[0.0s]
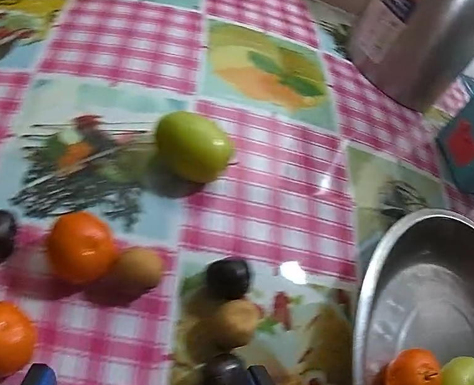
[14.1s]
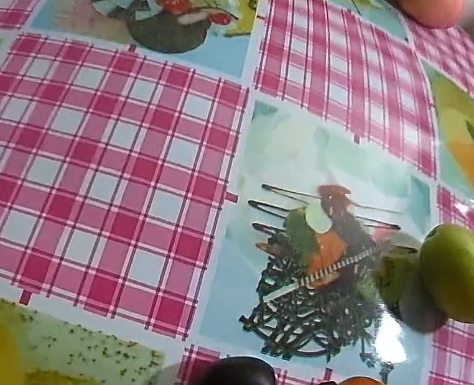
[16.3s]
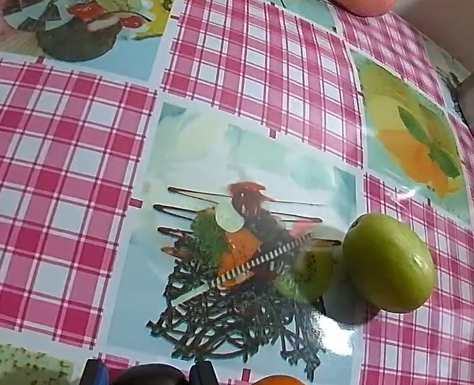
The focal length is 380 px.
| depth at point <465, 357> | 20 cm |
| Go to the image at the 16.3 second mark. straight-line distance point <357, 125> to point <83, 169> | 16 cm |
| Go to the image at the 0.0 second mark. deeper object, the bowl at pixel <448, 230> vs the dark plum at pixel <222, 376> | The bowl |
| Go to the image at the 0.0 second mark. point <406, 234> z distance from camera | 24 cm |
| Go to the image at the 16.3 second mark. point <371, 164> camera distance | 22 cm |
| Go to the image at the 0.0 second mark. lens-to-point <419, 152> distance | 34 cm |
